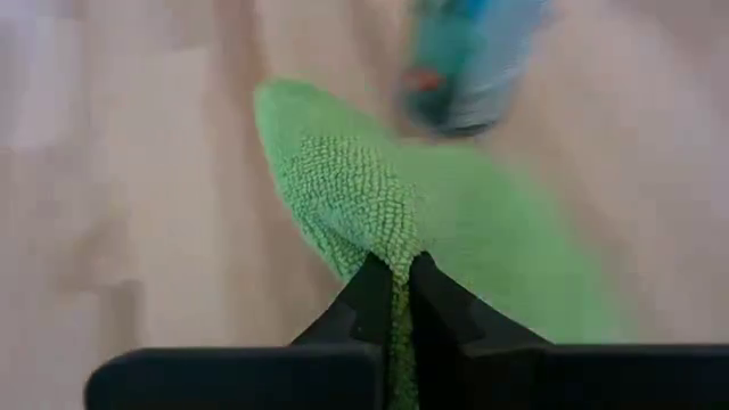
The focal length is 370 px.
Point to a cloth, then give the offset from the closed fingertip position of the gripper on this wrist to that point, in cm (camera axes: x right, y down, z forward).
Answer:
(457, 216), offset (4.4, -1.1, 9.6)

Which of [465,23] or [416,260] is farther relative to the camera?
[465,23]

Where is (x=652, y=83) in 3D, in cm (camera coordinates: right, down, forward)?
(19.4, -8.0, 24.3)

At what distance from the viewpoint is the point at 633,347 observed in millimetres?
36

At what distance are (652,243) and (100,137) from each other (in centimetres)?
34.3

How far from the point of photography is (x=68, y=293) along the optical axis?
0.203 metres

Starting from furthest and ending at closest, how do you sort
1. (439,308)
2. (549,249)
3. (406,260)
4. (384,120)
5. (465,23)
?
(384,120), (549,249), (465,23), (406,260), (439,308)

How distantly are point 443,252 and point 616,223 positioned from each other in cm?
10.0

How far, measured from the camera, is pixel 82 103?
261mm

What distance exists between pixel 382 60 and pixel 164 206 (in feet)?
0.569

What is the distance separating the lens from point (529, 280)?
190 millimetres

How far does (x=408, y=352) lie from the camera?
3.46 inches

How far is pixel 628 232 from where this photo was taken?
20.1 cm

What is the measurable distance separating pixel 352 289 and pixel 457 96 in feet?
0.510

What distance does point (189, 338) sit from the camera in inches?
7.46

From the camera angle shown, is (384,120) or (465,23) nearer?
(465,23)

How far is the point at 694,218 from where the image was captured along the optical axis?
203mm

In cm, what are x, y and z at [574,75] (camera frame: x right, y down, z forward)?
(14.6, -8.7, 24.9)
